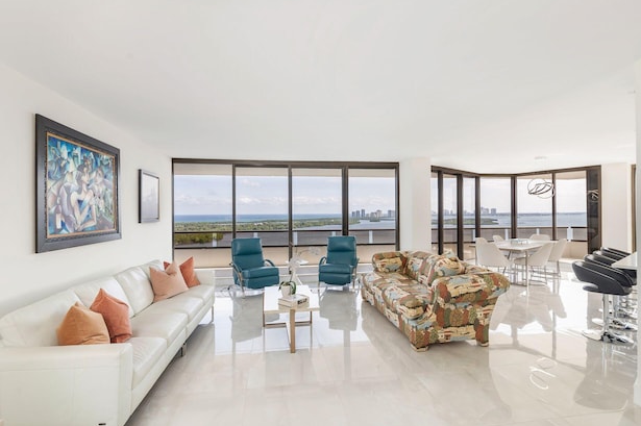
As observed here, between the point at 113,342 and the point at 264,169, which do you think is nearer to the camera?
the point at 113,342

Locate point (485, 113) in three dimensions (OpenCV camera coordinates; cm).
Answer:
(191, -117, 356)

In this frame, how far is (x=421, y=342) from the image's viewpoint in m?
3.36

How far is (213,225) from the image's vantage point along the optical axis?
7030 mm

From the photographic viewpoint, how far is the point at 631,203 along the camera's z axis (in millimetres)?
7189

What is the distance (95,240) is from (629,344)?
616 centimetres

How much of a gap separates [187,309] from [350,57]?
3060mm

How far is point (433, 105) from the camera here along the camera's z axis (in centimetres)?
332

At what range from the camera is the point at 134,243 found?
4543mm

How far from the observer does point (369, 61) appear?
2.33 metres

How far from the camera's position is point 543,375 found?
2.87 metres

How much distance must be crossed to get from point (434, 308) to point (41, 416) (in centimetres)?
329

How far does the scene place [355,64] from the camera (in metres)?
2.35

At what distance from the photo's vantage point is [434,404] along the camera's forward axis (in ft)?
7.99

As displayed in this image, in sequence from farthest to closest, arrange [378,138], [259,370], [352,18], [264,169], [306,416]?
[264,169] > [378,138] > [259,370] > [306,416] > [352,18]

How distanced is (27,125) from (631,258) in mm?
6626

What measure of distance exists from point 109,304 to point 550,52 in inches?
156

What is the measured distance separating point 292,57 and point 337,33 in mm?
432

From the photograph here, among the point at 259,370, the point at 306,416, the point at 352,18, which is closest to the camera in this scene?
the point at 352,18

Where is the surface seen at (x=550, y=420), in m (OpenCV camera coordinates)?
(1.68, 1.51, 2.25)

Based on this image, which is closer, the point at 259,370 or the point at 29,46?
the point at 29,46

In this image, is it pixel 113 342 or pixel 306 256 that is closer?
pixel 113 342

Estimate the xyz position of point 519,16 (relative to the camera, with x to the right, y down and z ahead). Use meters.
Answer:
(1.16, -1.15, 1.79)
